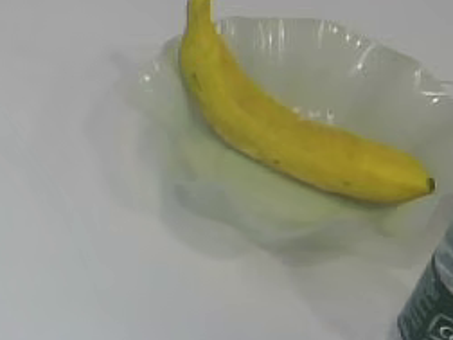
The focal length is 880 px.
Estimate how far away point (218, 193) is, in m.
0.529
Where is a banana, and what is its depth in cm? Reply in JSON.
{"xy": [331, 159], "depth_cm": 57.3}
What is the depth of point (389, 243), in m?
0.575
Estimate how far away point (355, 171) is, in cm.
56.6
